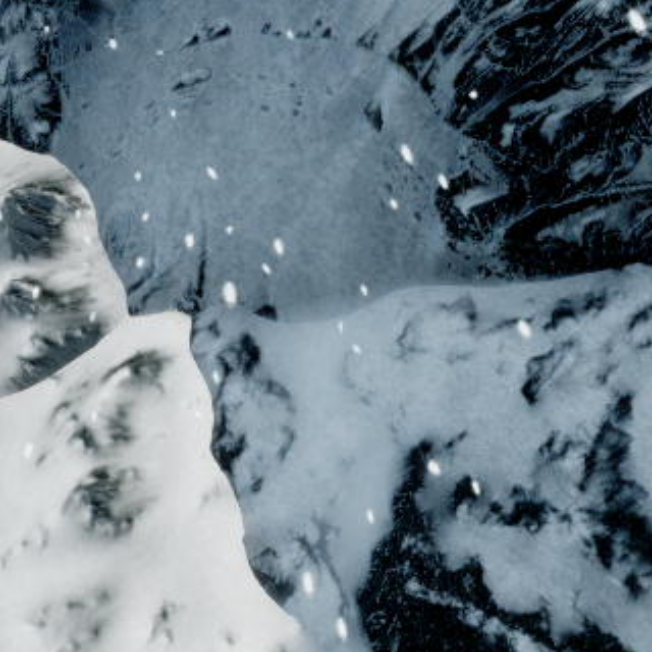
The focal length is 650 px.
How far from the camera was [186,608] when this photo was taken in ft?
14.3

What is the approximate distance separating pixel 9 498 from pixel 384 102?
3.72 m

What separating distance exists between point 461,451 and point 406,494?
407mm

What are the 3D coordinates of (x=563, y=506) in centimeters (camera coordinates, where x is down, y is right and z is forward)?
(88, 119, 325)

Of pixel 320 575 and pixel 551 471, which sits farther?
pixel 320 575

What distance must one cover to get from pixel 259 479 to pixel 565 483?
2043mm

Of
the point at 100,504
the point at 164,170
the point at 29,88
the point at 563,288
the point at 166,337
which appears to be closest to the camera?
the point at 563,288

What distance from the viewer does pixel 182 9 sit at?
592cm

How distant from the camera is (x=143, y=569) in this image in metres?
4.52

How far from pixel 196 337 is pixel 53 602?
72.0 inches

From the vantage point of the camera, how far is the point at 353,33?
473 cm

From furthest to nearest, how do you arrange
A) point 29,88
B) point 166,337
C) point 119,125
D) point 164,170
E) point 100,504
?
point 29,88, point 119,125, point 164,170, point 166,337, point 100,504

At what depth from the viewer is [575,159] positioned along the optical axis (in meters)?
3.45

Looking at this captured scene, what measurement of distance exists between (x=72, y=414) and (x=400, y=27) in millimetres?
3600

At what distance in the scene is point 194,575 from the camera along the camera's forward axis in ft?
14.6

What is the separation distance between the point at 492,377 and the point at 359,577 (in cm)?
136

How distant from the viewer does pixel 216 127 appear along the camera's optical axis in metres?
5.47

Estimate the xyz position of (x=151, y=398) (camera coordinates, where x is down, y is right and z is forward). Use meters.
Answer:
(0.47, -1.20, 5.05)

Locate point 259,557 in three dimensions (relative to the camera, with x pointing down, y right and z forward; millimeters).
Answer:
(1370, -361, 4348)

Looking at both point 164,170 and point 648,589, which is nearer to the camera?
point 648,589

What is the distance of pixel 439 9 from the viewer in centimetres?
413

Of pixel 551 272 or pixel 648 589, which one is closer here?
pixel 648 589

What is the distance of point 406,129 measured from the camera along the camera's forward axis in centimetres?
433
